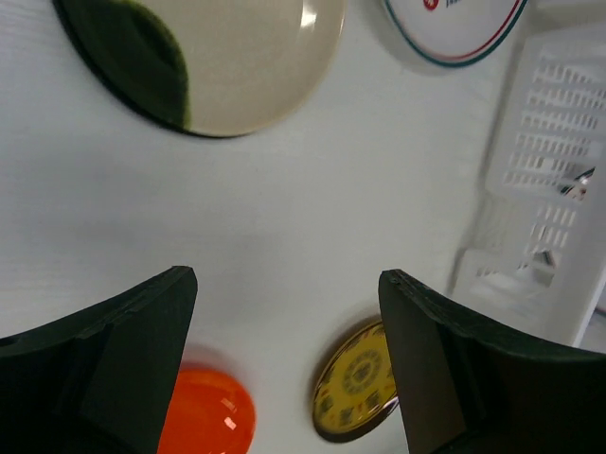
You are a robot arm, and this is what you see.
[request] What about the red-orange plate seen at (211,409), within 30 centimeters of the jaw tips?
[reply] yes
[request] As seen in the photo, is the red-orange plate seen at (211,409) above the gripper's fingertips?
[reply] no
